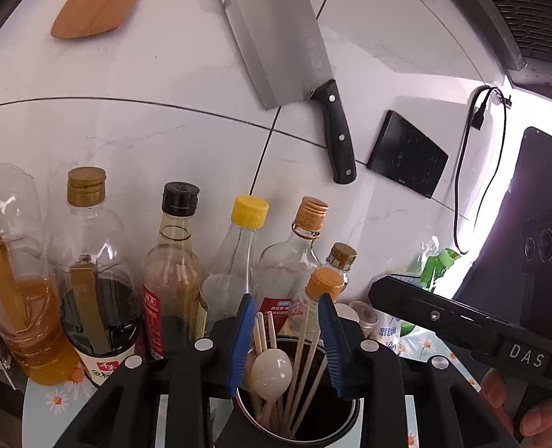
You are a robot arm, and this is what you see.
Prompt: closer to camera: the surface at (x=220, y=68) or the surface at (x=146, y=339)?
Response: surface at (x=220, y=68)

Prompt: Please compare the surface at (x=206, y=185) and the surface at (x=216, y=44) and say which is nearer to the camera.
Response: surface at (x=216, y=44)

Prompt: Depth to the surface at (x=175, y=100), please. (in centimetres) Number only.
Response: 19

